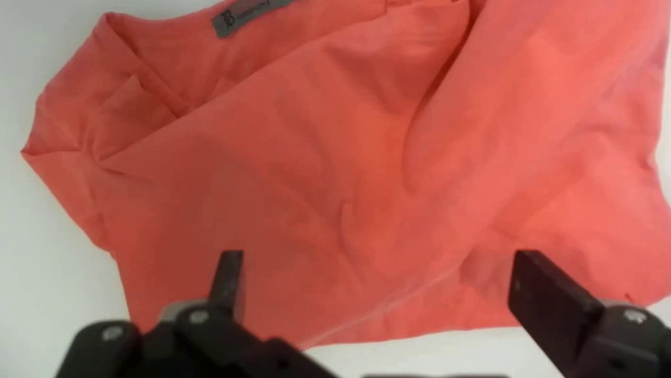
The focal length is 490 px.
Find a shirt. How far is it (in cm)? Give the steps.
Position in the image: (304, 181)
Endpoints: (27, 162), (657, 142)
Apparent size = √((657 - 27)² + (162 - 142)²) = 630 px
Actual size ≈ 41.1 cm
Depth = focal length · actual size / apparent size = 490 · 41.1 / 630 = 32.0 cm
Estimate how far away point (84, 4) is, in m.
0.34
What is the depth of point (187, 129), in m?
0.34
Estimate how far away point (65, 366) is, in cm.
9.8
